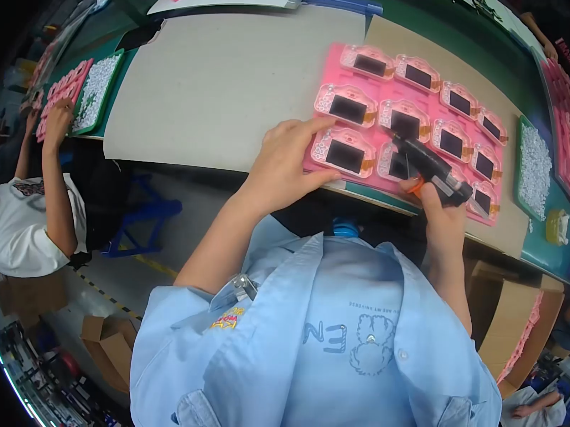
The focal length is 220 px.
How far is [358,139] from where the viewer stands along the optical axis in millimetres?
277

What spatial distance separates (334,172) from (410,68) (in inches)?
9.28

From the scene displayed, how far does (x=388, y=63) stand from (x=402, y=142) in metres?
0.169

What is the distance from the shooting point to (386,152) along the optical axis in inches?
10.49

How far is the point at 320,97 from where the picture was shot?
0.268 m

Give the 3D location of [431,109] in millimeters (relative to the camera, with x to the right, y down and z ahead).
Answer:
(228, -171, 261)

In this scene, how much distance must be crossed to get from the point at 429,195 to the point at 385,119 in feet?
0.430

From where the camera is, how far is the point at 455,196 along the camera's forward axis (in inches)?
7.30

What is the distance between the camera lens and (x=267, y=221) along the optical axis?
18.11 inches

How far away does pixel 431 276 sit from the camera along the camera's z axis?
25.9 centimetres

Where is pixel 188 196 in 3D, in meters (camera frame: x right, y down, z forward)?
(-0.517, -0.093, 1.084)

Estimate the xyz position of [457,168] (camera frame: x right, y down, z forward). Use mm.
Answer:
(260, -73, 253)

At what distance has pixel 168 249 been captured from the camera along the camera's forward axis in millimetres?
1170

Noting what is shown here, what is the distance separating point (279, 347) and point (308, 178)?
0.189 metres

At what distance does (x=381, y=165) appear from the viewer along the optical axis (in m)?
0.269

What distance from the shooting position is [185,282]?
0.297 m
